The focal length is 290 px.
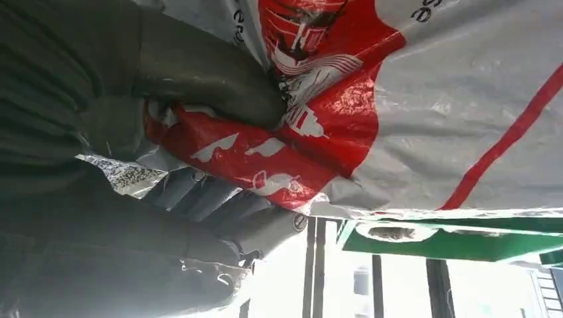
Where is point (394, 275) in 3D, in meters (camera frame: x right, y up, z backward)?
(1.104, -1.121, -2.795)

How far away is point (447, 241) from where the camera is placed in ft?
2.240

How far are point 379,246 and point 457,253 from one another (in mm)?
180

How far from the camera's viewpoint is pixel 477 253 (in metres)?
0.665

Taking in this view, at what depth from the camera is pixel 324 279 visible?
9.029 ft

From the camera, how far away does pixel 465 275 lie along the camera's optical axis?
287.0 cm

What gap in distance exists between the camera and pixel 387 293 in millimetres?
2709

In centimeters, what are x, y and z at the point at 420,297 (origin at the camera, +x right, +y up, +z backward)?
(131.2, -129.6, -269.3)

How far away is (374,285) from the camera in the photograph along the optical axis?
8.996ft

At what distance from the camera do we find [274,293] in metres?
2.662

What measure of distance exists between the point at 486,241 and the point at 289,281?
230.5 centimetres

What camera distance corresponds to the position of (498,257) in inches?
25.21

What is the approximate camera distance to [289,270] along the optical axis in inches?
109.07

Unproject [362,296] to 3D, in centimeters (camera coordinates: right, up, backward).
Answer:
(75.6, -127.9, -269.1)

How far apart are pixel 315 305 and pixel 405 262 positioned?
101.3cm
